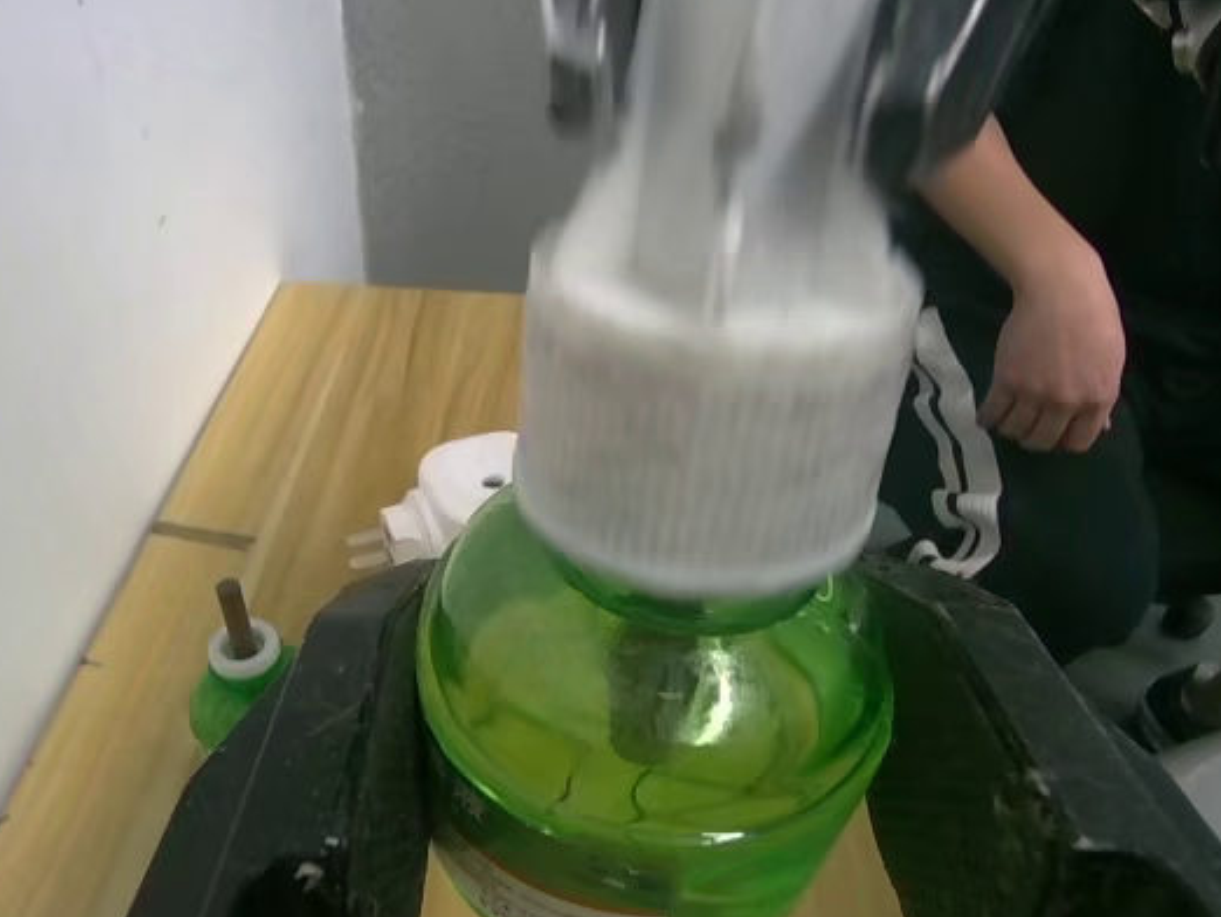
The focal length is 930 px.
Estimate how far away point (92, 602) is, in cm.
36.4
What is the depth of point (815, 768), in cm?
7.0
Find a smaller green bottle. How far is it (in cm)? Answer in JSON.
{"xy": [249, 656], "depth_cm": 26.7}
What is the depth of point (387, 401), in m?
0.481
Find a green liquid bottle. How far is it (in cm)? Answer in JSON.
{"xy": [653, 766], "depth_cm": 6.7}
